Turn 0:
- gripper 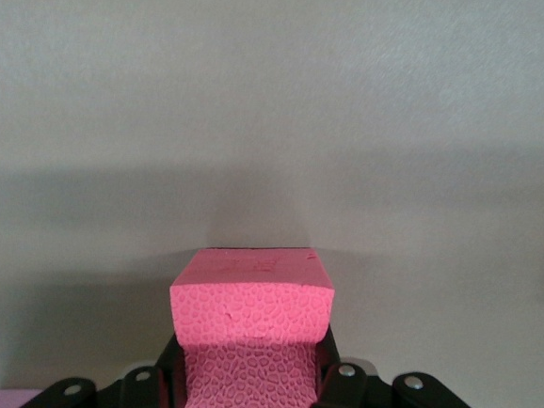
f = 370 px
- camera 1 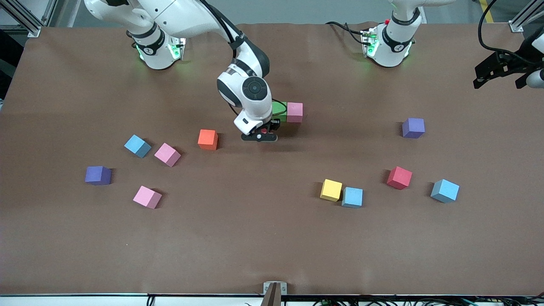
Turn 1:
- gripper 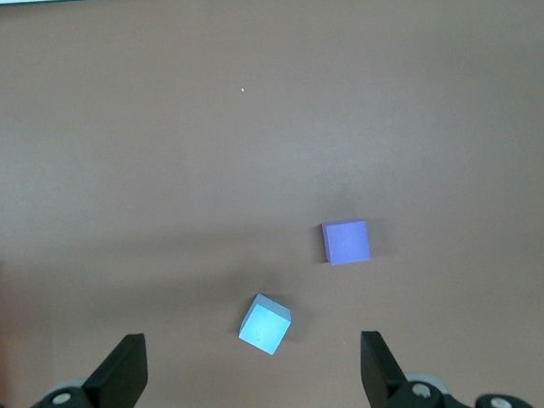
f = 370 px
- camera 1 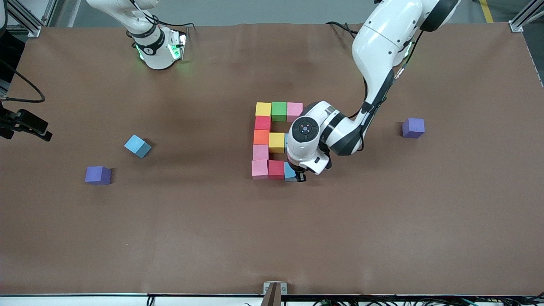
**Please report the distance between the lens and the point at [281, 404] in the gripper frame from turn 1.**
It's 61.3cm away.

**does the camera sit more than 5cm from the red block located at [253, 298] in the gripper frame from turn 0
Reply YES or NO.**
YES

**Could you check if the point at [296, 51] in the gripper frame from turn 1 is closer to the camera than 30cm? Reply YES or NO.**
NO

